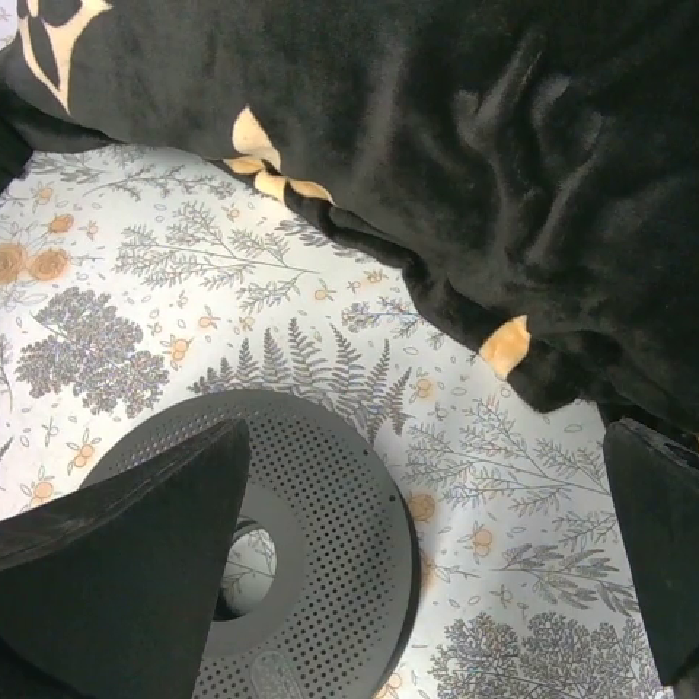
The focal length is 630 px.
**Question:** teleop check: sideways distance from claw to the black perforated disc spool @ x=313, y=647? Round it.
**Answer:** 6 centimetres to the left

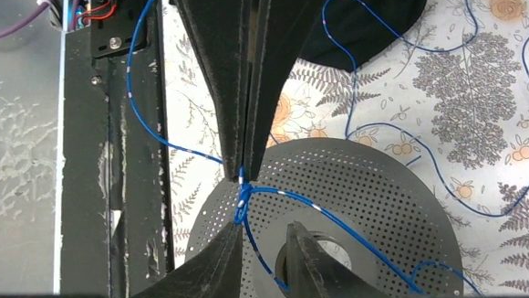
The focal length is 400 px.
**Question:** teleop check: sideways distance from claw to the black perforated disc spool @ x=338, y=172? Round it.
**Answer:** 5 centimetres to the right

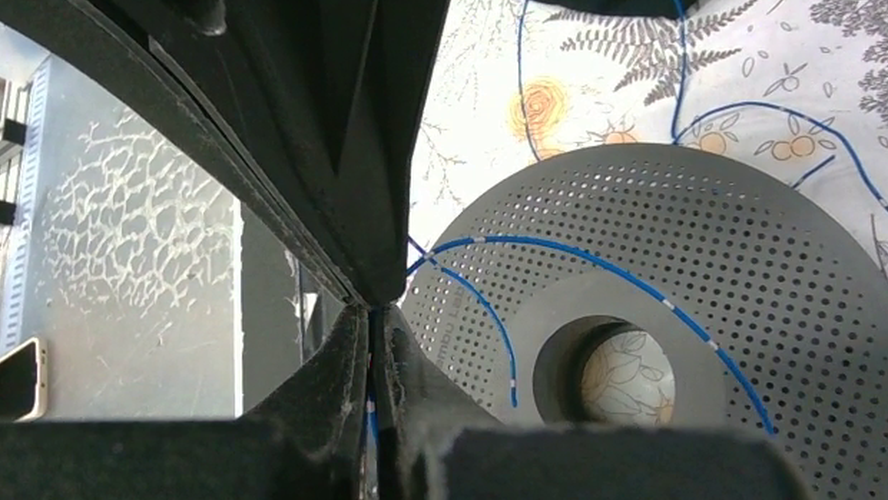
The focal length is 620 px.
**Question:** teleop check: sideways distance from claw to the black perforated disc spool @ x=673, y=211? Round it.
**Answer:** 12 centimetres to the right

